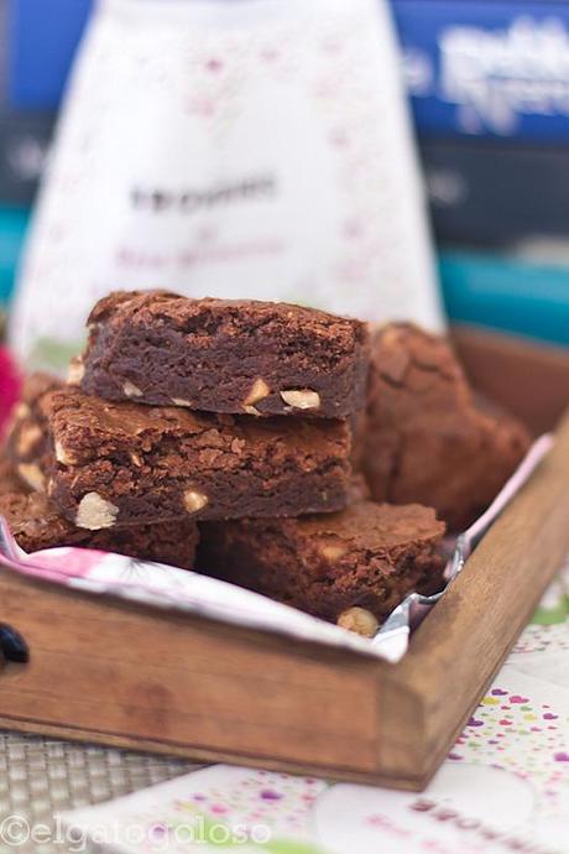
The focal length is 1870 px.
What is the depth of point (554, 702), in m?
0.353
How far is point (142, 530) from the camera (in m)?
0.350
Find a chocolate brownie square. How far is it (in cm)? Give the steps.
Pixel: (182, 463)
Edges: (11, 451), (350, 473)
Apparent size = √((350 − 11)² + (473 − 451)²) = 340 px
Actual size ≈ 6.3 cm
Distance = focal length × actual size / apparent size = 1870 × 6.3 / 340 = 34.6 cm
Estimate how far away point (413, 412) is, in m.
0.409
